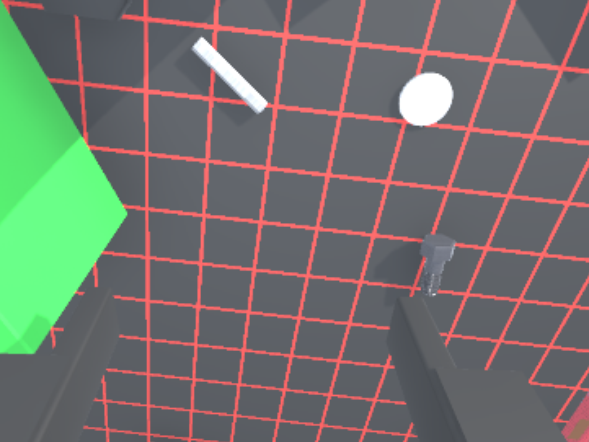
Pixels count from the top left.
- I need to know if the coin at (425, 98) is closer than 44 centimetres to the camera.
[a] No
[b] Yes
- b
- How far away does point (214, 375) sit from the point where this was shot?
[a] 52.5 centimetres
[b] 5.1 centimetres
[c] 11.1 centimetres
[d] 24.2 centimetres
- d
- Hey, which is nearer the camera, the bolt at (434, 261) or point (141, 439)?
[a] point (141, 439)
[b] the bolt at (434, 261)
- b
